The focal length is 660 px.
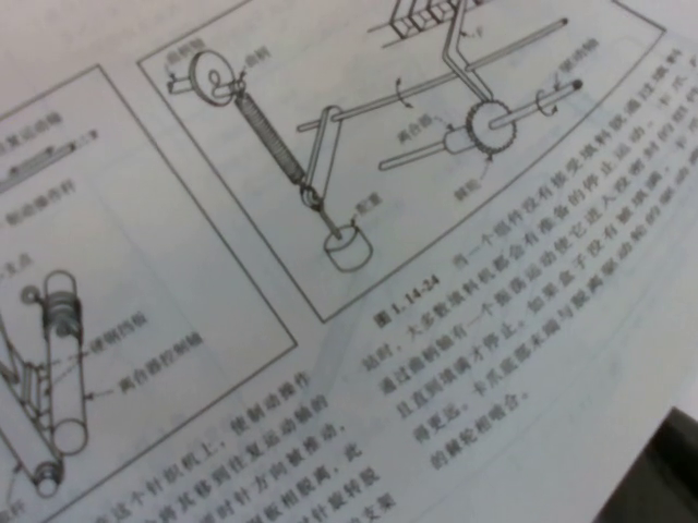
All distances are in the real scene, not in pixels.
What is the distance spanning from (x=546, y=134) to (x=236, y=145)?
0.061 meters

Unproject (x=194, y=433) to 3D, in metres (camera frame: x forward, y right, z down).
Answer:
(0.114, -0.026, 0.028)

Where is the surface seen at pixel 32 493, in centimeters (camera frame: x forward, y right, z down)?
(10.9, -5.1, 3.7)

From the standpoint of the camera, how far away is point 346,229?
0.408ft

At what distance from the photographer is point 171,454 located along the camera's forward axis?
0.113 meters

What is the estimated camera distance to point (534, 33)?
0.439ft

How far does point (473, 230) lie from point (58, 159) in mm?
78

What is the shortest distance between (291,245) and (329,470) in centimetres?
4.1

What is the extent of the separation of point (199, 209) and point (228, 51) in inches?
1.28

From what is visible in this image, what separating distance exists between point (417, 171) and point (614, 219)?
0.039 m

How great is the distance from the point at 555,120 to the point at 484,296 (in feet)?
0.127

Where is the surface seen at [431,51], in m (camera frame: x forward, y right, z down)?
(0.132, 0.017, -0.044)

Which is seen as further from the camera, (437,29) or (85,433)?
(437,29)

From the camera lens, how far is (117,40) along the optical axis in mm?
127

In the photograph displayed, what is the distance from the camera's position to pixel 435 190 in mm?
127

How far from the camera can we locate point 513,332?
4.85 inches

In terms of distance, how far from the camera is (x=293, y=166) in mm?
126

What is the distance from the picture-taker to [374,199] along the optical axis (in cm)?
12.6

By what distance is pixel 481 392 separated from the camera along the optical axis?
0.121 meters
